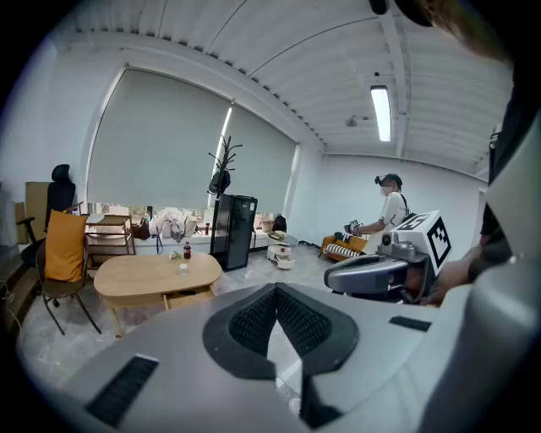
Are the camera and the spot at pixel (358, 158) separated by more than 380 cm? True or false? false
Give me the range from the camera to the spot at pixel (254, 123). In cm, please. about 199 cm
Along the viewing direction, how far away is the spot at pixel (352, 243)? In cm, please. about 268 cm
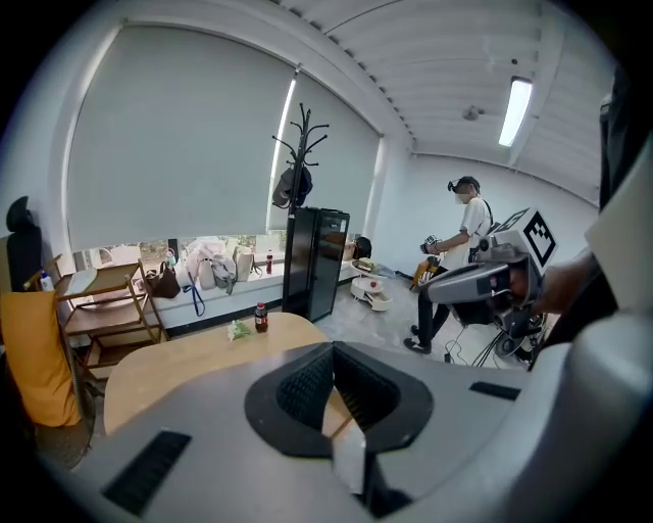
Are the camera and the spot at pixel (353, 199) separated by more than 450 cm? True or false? false
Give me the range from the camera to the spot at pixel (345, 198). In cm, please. about 204 cm
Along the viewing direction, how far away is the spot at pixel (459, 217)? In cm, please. about 232 cm
